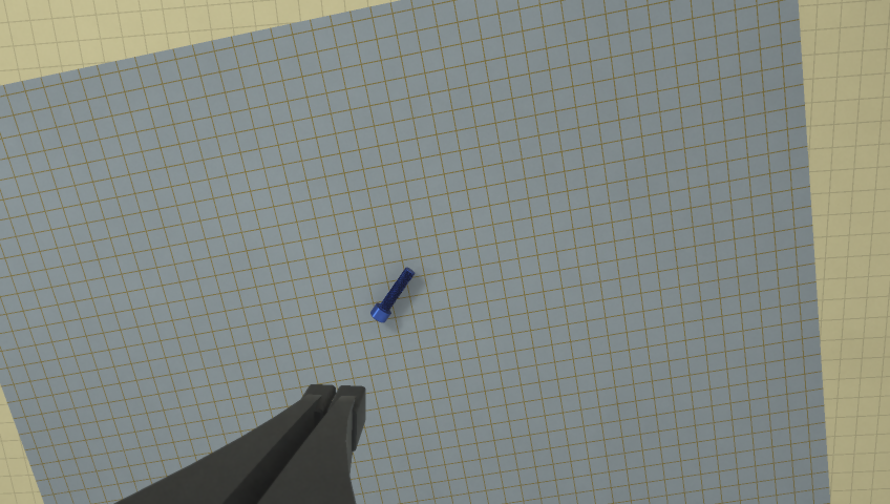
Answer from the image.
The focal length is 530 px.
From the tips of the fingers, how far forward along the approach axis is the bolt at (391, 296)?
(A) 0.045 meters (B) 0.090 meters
B
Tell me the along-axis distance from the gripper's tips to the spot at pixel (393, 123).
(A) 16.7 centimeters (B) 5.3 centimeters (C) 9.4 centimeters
C
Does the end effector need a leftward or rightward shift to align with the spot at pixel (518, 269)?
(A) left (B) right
B
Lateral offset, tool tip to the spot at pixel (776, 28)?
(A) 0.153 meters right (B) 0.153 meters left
A
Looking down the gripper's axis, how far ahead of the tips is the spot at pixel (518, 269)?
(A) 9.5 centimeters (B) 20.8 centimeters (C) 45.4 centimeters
A
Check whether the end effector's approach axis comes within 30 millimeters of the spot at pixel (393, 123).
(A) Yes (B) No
B
